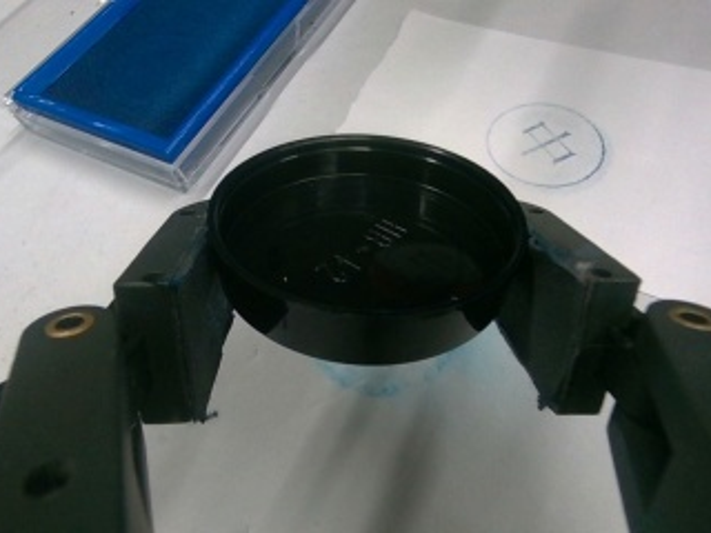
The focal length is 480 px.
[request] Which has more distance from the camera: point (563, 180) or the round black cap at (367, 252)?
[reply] point (563, 180)
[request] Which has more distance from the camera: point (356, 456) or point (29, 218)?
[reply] point (29, 218)
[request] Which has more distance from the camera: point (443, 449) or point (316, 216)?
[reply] point (443, 449)
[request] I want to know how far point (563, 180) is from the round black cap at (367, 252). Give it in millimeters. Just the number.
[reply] 103
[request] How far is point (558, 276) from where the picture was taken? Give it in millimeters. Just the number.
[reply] 74
